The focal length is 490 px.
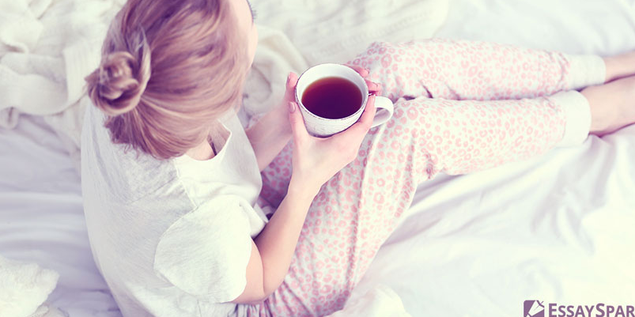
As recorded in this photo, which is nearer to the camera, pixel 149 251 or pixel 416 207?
pixel 149 251

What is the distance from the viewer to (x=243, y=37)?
577 mm

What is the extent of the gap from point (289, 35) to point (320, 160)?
1.75 ft

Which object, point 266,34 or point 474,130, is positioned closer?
point 474,130

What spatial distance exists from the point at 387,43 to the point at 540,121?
0.31 meters

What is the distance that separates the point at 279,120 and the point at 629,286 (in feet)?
2.22

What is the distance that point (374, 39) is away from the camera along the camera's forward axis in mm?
1114

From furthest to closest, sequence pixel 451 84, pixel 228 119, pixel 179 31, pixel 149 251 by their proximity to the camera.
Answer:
pixel 451 84 → pixel 228 119 → pixel 149 251 → pixel 179 31

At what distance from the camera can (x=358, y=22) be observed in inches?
44.4

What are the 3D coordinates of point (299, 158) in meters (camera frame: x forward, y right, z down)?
(0.72, -0.03, 0.00)

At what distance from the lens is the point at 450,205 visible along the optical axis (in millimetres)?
978

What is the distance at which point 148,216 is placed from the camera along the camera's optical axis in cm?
61

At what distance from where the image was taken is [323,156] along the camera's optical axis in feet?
2.34

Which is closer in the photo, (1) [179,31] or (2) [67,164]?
(1) [179,31]

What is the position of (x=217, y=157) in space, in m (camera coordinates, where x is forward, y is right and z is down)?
(0.68, -0.14, 0.00)

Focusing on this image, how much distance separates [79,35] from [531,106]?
0.92m

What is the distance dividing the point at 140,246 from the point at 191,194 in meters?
0.11

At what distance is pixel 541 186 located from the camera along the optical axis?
0.99m

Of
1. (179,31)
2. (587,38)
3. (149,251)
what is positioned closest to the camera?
(179,31)

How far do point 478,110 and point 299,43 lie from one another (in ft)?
1.52

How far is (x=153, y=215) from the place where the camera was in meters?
0.61

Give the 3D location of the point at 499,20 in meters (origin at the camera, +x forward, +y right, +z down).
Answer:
(1.17, 0.43, -0.33)

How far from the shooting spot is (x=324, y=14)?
118 cm
